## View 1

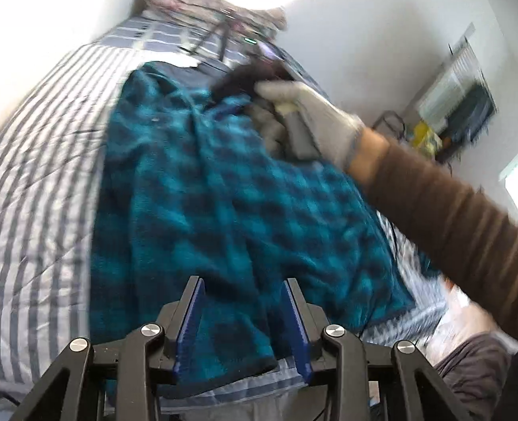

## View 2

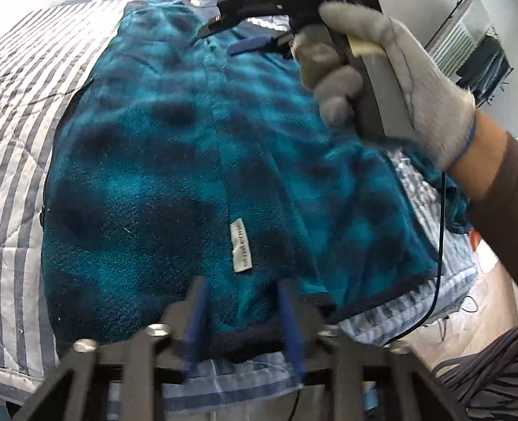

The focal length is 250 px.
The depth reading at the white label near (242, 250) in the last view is 6 inches.
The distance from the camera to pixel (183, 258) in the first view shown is 8 inches.
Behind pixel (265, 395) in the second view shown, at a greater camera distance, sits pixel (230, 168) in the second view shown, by 2 inches.
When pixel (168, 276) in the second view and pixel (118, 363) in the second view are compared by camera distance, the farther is pixel (168, 276) in the second view.
